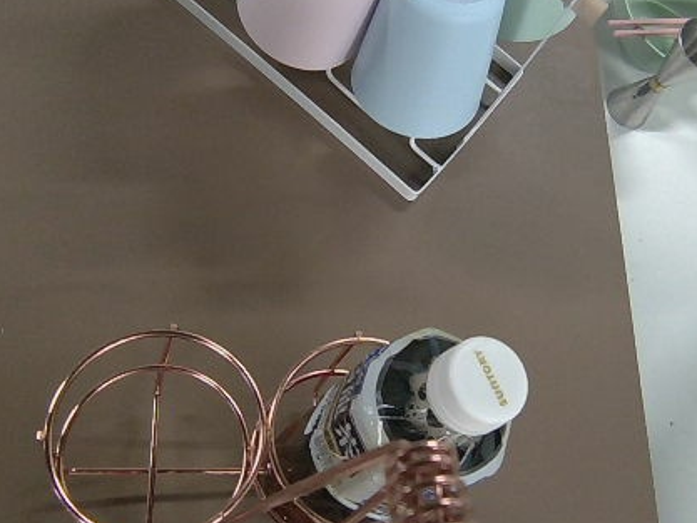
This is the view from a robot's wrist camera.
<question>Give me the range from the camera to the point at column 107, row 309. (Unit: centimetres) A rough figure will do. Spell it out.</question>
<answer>Forty-six centimetres.</answer>
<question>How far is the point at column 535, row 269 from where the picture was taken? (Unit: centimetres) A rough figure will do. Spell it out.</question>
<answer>Fifty-two centimetres.</answer>
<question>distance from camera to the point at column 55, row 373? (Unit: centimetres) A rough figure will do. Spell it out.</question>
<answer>Forty-four centimetres.</answer>
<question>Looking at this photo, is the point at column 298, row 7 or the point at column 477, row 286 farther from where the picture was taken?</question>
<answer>The point at column 477, row 286.</answer>
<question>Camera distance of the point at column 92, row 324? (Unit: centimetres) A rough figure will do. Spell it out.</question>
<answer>Forty-five centimetres.</answer>
